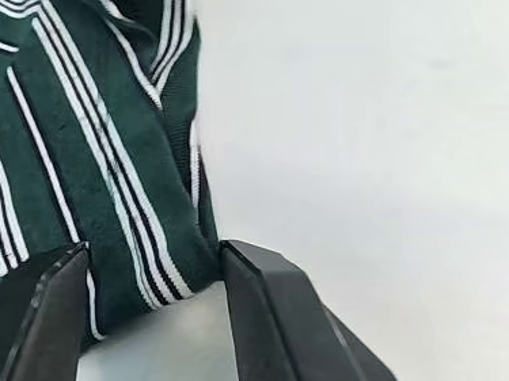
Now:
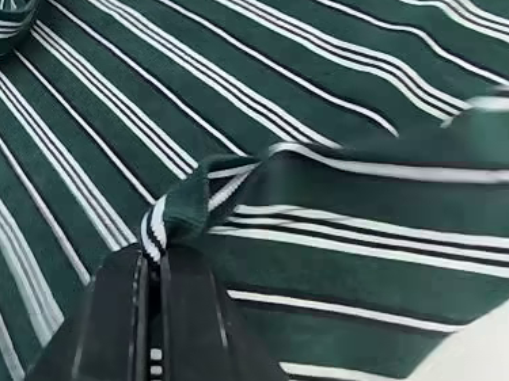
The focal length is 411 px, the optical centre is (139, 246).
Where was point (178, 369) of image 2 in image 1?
on the gripper
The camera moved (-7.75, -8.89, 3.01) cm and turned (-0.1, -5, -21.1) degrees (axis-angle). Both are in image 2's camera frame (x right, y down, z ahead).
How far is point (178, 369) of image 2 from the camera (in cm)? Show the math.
Match in image 1: it moves with the camera, so can't triangulate
Depth by eye ≈ 5.9 cm
